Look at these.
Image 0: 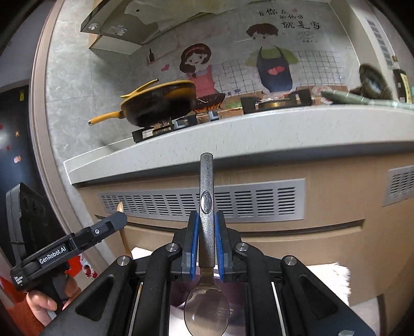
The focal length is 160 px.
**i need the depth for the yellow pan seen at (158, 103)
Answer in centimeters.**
46.1 cm

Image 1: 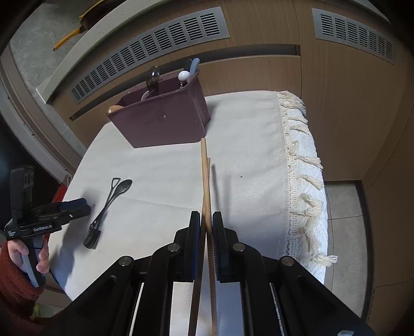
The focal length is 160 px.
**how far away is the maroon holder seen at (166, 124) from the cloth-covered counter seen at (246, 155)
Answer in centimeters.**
14.0 cm

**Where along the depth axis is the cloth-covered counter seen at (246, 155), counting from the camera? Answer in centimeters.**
22.5 cm

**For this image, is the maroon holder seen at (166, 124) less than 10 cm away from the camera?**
No

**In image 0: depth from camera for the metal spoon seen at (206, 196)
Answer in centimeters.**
13.2 cm

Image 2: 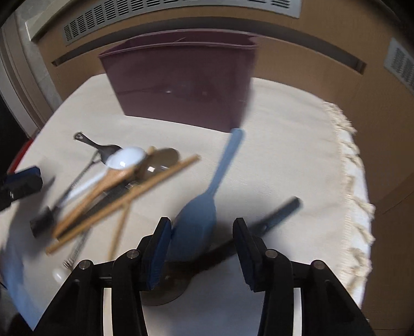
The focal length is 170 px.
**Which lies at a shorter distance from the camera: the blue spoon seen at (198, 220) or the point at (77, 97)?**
The blue spoon seen at (198, 220)

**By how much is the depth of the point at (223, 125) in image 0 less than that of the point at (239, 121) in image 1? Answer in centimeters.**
6.3 cm

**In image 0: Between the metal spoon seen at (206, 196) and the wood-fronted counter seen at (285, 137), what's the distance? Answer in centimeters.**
13.7 cm

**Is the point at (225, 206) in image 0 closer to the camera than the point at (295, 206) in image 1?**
No

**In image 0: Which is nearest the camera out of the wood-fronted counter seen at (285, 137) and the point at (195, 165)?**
The wood-fronted counter seen at (285, 137)

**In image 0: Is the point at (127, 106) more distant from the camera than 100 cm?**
No

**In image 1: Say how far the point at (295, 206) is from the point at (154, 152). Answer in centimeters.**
25.7 cm

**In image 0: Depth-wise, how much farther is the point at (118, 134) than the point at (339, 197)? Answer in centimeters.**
57.4 cm

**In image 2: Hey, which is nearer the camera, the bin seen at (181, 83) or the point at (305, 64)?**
The bin seen at (181, 83)

